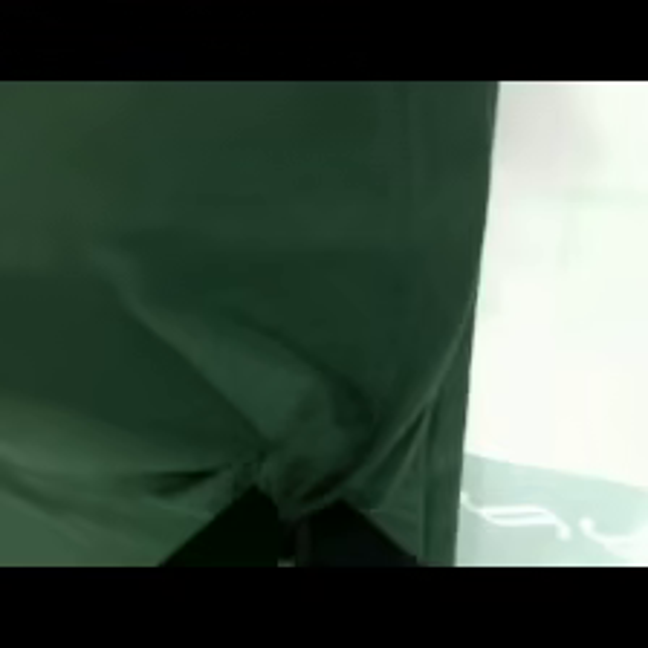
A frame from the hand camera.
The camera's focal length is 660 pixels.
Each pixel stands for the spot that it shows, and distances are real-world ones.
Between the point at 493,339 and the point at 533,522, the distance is 6.6 centimetres.
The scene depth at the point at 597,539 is 21.1 centimetres.
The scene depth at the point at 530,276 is 18.4 centimetres.
